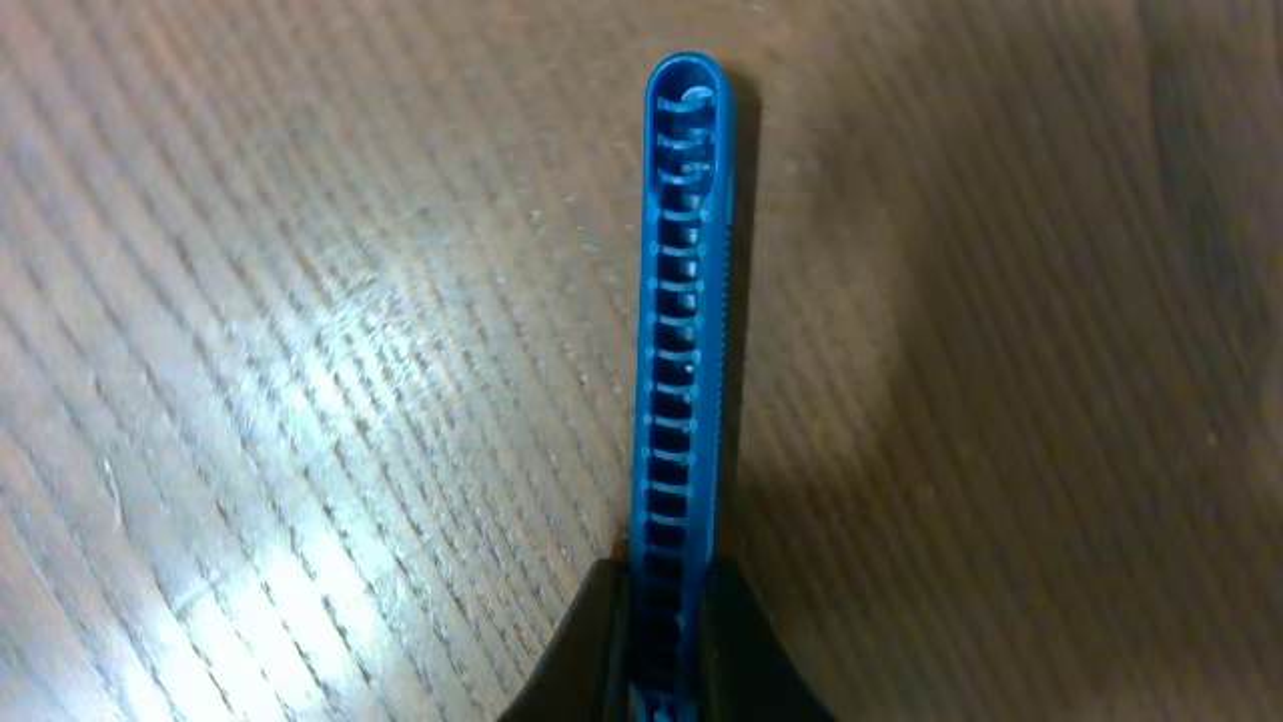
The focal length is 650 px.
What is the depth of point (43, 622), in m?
0.099
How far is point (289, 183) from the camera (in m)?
0.092
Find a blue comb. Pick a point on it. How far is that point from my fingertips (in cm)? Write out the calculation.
Where the fingertips would meet: pixel (640, 593), depth ≈ 9.5 cm
Blue comb: pixel (688, 203), depth ≈ 9.0 cm
Ahead = object depth − fingertip depth = 9.0 − 9.5 = -0.5 cm
Right of the fingertips ≈ 0.7 cm
Down from the fingertips ≈ -5.6 cm
Distance = √(ahead² + right² + down²) = √((-0.5)² + 0.7² + (-5.6)²) = 5.7 cm
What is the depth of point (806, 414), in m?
0.096
